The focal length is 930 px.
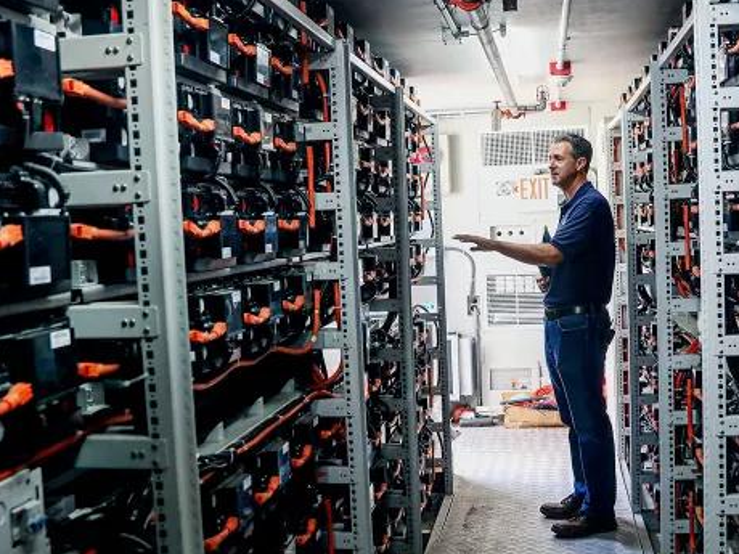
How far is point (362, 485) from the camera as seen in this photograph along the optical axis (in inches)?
128

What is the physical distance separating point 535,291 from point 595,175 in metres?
1.38

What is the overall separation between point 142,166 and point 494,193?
24.5 ft

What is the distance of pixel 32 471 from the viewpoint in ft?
5.44

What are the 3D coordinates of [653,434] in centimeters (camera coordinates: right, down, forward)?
(160, 89, 513)

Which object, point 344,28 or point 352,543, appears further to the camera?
point 344,28

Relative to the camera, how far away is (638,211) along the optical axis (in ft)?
17.0

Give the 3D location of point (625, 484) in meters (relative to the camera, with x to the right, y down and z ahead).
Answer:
(1.69, 1.37, 6.02)

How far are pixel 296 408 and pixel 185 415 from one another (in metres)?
1.05

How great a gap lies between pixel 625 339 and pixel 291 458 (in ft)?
11.1

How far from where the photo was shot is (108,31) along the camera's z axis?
210 centimetres

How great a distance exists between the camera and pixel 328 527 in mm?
3263

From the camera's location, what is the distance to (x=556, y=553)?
483 cm

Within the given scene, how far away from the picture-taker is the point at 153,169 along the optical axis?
6.14 ft

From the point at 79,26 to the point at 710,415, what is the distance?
206cm

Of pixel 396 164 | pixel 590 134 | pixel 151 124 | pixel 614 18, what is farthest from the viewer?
pixel 590 134

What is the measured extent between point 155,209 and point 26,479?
1.88ft

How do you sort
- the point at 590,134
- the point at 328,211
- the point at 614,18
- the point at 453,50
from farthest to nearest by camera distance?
the point at 590,134
the point at 453,50
the point at 614,18
the point at 328,211

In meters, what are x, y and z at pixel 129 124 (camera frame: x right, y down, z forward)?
(-0.48, -0.30, 1.87)

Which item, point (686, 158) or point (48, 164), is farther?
point (686, 158)

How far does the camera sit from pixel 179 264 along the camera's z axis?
1942 mm

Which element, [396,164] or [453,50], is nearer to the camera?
[396,164]

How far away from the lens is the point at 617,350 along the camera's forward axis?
6.30 metres
